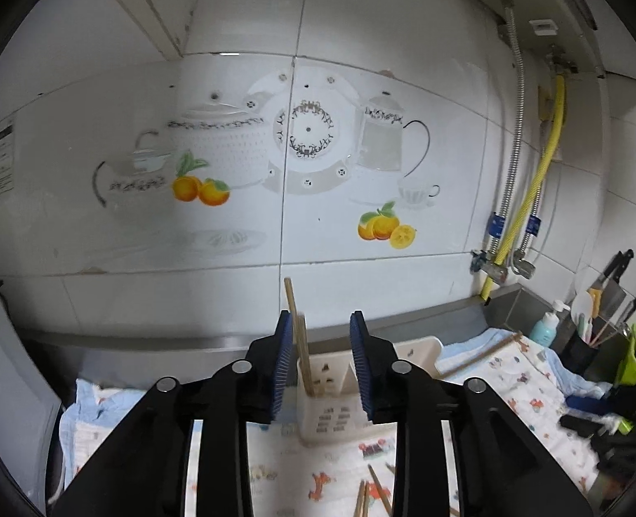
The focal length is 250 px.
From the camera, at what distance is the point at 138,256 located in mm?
252

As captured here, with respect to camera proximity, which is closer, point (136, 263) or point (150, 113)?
point (150, 113)

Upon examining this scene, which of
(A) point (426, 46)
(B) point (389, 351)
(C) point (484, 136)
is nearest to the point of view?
(B) point (389, 351)

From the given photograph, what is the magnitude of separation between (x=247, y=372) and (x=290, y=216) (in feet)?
0.768

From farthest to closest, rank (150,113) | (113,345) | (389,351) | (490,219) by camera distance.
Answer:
(490,219)
(113,345)
(150,113)
(389,351)

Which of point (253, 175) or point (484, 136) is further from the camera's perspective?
point (484, 136)

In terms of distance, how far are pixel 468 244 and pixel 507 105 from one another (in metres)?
0.293

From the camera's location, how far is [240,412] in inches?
2.44

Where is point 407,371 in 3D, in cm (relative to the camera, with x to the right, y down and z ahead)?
(2.9, 3.7, 7.3)

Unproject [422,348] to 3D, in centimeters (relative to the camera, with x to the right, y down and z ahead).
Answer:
(14.7, 12.8, 32.2)

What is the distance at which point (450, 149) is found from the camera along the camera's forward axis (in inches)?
12.57

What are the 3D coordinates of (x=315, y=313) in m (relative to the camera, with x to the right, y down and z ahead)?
(-0.003, 0.080, 0.367)

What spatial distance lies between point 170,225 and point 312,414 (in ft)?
0.871

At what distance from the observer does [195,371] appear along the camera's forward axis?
31.1 cm

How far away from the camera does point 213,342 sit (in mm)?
320

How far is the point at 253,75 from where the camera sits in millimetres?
211

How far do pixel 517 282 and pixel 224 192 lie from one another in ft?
2.430

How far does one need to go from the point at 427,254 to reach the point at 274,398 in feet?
1.230

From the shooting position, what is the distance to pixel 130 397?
27.5 cm

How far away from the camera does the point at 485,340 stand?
1.661 feet

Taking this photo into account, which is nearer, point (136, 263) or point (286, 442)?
point (136, 263)

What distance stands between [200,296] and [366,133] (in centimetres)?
29.0

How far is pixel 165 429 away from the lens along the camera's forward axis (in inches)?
1.92
